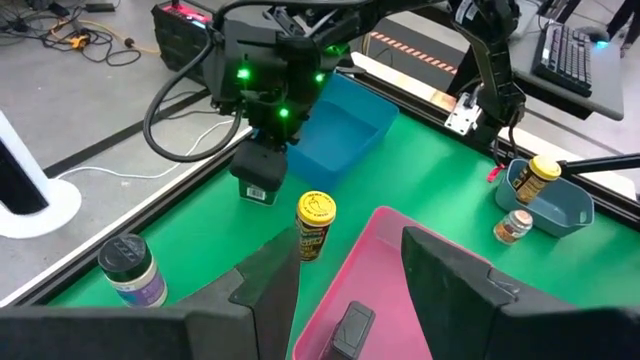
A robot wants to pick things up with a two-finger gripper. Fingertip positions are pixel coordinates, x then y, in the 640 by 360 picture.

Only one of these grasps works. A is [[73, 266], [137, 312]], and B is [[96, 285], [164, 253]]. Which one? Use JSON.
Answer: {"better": "B", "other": "slips"}

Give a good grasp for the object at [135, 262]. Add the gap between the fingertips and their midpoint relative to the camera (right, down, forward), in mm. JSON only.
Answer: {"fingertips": [[96, 284], [160, 249]], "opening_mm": 66, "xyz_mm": [-206, 89, 344]}

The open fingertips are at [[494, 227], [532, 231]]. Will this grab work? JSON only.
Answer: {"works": true}

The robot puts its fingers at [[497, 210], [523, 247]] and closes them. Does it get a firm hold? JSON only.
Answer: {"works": true}

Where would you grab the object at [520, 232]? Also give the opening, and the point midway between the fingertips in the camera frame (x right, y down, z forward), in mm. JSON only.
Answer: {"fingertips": [[498, 215], [527, 240]], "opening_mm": 59, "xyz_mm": [326, 77, 553]}

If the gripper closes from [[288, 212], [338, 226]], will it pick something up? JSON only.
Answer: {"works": true}

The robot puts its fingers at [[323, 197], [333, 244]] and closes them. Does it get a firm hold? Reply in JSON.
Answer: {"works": true}

